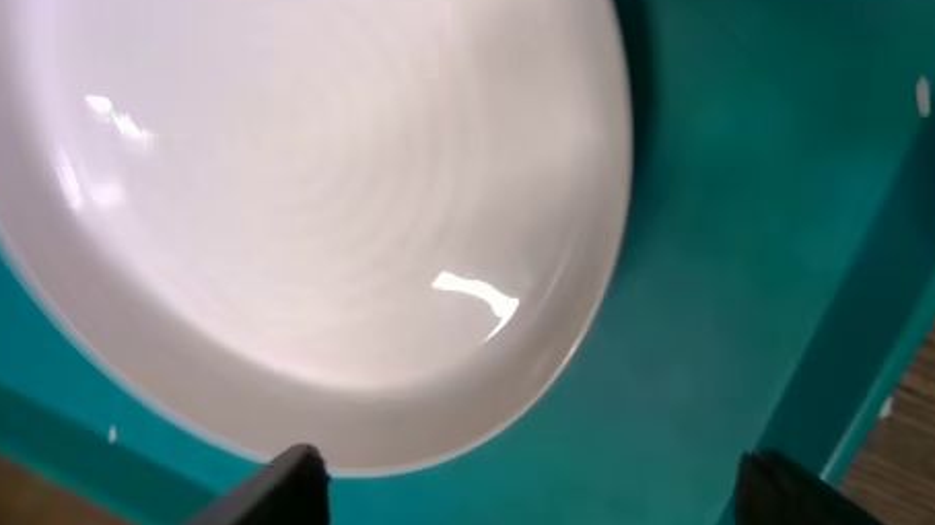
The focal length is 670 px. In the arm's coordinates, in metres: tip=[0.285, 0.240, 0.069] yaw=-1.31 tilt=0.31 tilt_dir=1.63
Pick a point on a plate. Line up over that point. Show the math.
Plate: pixel (279, 83)
Where the gripper would land: (622, 282)
Error right in the image ≈ -0.090 m
Error up in the image ≈ 0.042 m
Image right, in the arm's axes = (cos(yaw), sin(yaw)) = (cos(-1.31), sin(-1.31)) = (0.258, -0.966)
Image up, in the arm's axes = (-sin(yaw), cos(yaw)) = (0.966, 0.258)
Move = error right × image right + error up × image up = -0.090 × (0.258, -0.966) + 0.042 × (0.966, 0.258) = (0.017, 0.098) m
Goal = tip + move = (0.285, 0.240) + (0.017, 0.098) = (0.302, 0.338) m
Length of the move = √(0.017² + 0.098²) = 0.099 m
Lined up already (within 0.02 m)? 0.099 ≥ 0.02, so no
